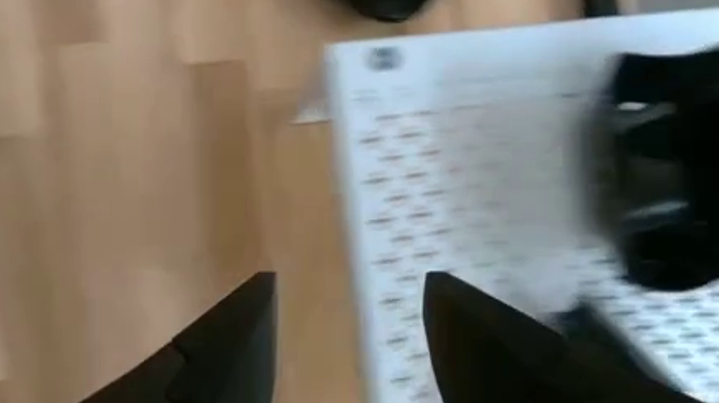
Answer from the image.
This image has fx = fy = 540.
**Question:** Compared with the jaws, is the rack at pixel (480, 152) on the left or the right?
**Answer:** Right

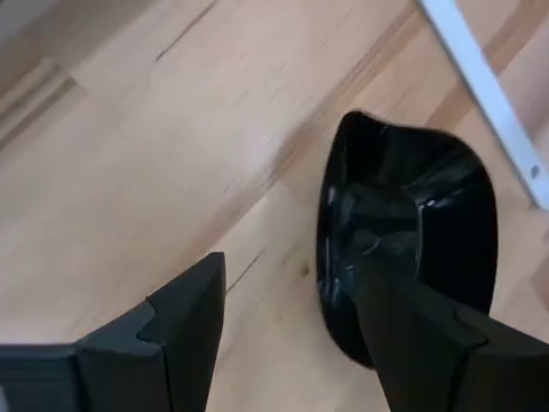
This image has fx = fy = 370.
**Question:** Compared with the jaws, is the rack at pixel (405, 229) on the left or the right?
**Answer:** Right

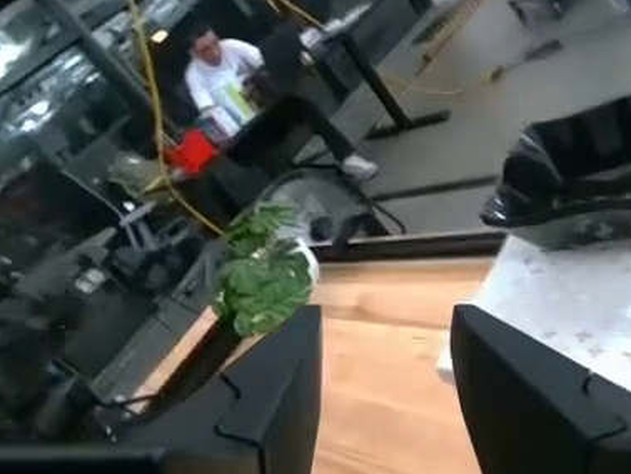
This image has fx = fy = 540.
**Question:** Compared with the jaws, is the black bowl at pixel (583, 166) on the left or the right?
**Answer:** Right

